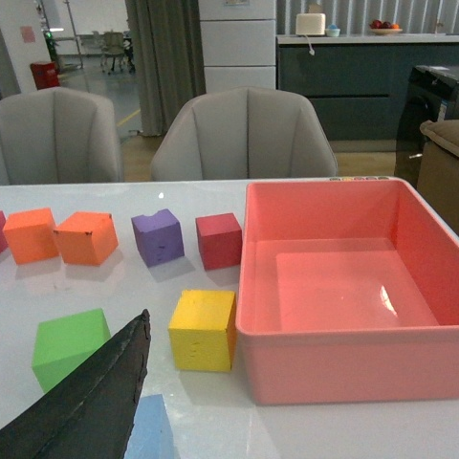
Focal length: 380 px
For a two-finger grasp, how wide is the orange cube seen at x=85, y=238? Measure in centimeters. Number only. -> 8.8
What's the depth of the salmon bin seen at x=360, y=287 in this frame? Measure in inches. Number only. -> 20.7
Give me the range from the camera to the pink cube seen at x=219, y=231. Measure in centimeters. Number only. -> 54.8
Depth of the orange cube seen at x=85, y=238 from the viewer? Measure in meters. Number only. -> 0.558
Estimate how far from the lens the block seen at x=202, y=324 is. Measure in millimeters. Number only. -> 378
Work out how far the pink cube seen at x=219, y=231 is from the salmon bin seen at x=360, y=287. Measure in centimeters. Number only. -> 21.2
